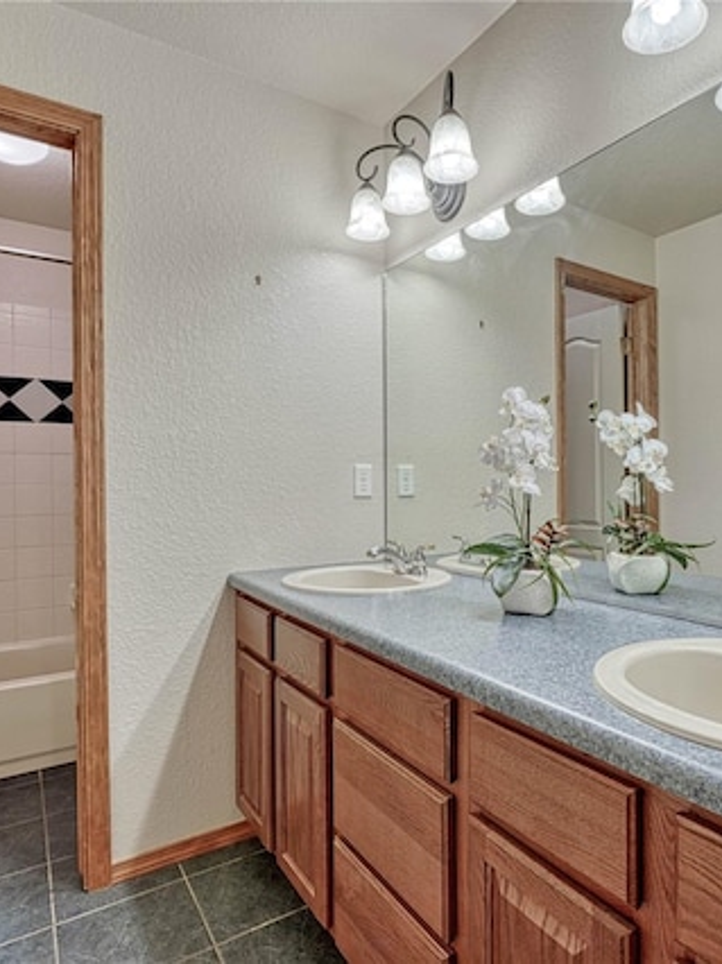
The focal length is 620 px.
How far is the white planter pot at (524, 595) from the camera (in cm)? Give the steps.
Endpoints: (497, 596), (557, 596)
True size ≈ 12.7 cm
Size in pixels = 557 − 497 = 60 px
Distance from the camera = focal length × true size / size in pixels = 620 × 12.7 / 60 = 131.2 cm
